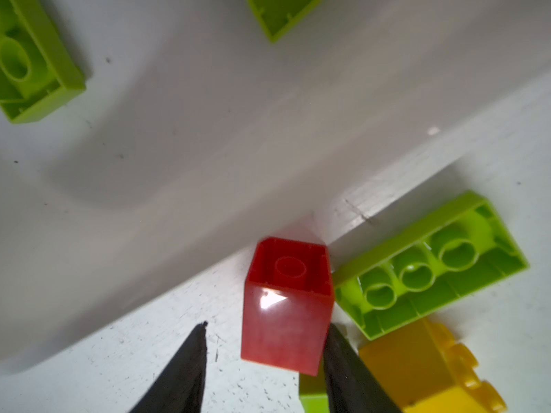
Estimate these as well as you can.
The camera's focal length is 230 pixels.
Need the farther of the spot at pixel (216,328) and the spot at pixel (400,283) from the camera.
Answer: spot at pixel (216,328)
Based on this photo, what's the distance between the spot at pixel (188,144) and the spot at pixel (216,328)? (Unit: centimetres) Leave out the unit.
Answer: 10.1
I'd like the distance from the camera to the spot at pixel (237,97). (Unit: centimetres) Leave out the unit.
Answer: 8.6
What's the distance from my viewpoint to the spot at pixel (92,32)? (Unit: centimetres) Leave out the unit.
Answer: 8.1
From this vantage point, how far off is the spot at pixel (393,242)? (Unit: centimetres) Leave out the unit.
Answer: 9.4
What distance separates the spot at pixel (188,144) from the camera? (Unit: centimetres) Leave out the unit.
Answer: 9.4
I want to know how far the spot at pixel (344,124) is from the camera. (Unit: centimetres) Leave out the unit.
Answer: 8.7
